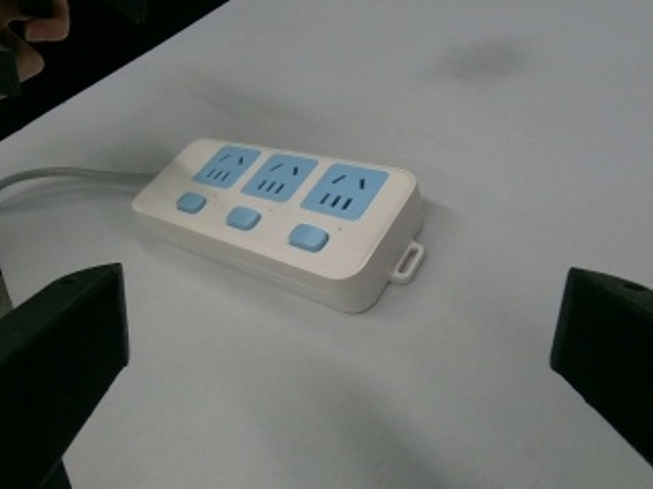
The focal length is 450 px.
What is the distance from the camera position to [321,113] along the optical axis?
326 mm

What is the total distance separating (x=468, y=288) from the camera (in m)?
0.20

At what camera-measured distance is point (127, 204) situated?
318 millimetres

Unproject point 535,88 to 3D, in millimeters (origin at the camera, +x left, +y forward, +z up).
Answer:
(-126, 276, 94)

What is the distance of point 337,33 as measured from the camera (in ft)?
1.33

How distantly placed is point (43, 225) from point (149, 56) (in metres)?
0.28

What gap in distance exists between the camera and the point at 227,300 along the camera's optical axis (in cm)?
23.3

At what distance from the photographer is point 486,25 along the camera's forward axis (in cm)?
34.2

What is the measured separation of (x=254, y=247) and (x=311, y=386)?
2.69 inches

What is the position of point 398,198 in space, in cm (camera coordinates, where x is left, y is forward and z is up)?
(-3.2, 20.5, 2.1)

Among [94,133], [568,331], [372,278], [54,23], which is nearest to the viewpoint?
[568,331]

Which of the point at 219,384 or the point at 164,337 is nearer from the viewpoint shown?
the point at 219,384

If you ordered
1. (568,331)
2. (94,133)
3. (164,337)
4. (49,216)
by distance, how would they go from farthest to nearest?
(94,133)
(49,216)
(164,337)
(568,331)

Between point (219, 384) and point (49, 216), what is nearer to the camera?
point (219, 384)

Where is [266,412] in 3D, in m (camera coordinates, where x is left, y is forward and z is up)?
(0.026, 0.187, -0.072)

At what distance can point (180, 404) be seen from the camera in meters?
0.20

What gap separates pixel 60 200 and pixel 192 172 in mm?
161

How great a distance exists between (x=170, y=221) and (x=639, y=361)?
8.57 inches

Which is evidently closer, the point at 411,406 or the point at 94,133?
the point at 411,406

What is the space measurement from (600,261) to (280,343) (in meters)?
0.14

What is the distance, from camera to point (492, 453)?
15.6cm

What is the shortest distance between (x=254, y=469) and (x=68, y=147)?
0.38 meters

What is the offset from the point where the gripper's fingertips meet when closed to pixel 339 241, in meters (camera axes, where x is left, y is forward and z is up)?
(-0.005, 0.084, 0.008)

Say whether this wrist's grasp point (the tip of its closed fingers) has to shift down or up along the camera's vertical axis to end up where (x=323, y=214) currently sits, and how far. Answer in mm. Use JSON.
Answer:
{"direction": "up", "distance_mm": 20}

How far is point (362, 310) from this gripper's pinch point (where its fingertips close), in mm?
95

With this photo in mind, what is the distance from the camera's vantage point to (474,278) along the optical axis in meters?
0.20

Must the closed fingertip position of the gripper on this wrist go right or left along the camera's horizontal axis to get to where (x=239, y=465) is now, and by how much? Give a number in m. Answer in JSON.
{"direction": "left", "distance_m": 0.035}
